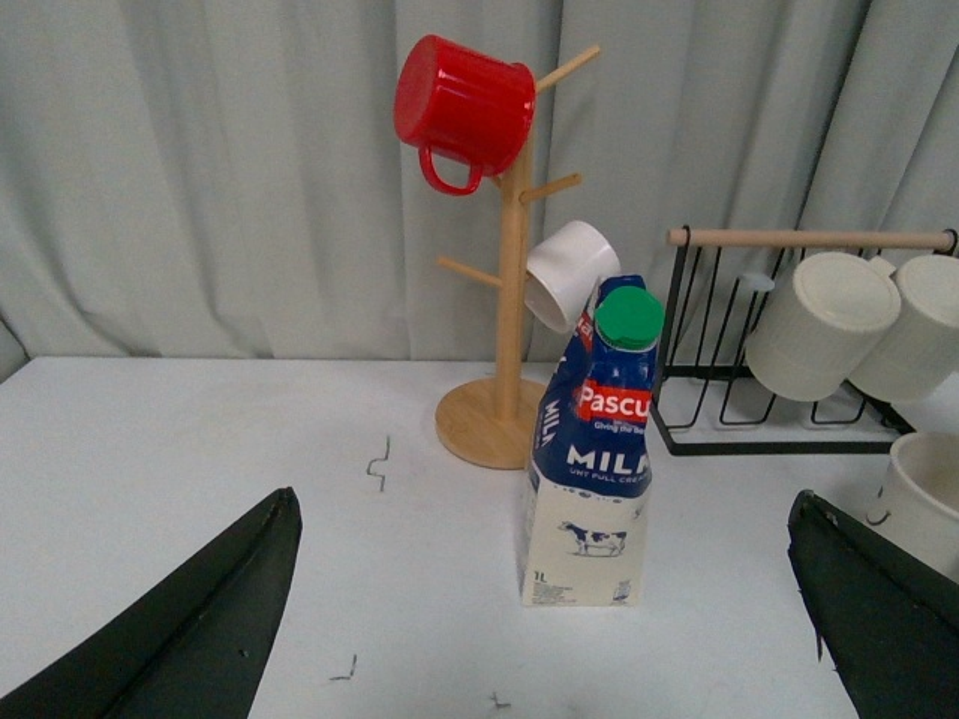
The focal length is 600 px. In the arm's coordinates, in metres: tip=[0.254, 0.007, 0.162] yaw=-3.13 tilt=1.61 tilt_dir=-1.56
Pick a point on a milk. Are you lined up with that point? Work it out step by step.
Milk: at (592, 451)
Spot straight below the gripper: below the picture
Offset right in the picture ~ 0.053 m
Offset up in the picture ~ 0.164 m
Picture right, in the arm's axes = (cos(yaw), sin(yaw)) = (cos(-3.13), sin(-3.13)) = (-1.000, -0.012)
Picture up, in the arm's axes = (-sin(yaw), cos(yaw)) = (0.012, -1.000)
Move = offset right * picture right + offset up * picture up = 0.053 * (-1.000, -0.012) + 0.164 * (0.012, -1.000) = (-0.051, -0.165) m
New position = tip + move = (0.254, 0.007) + (-0.051, -0.165) = (0.203, -0.158) m
Distance to move = sqrt((-0.051)**2 + (-0.165)**2) = 0.173 m
Lined up (within 0.02 m)? 0.173 >= 0.02, so no
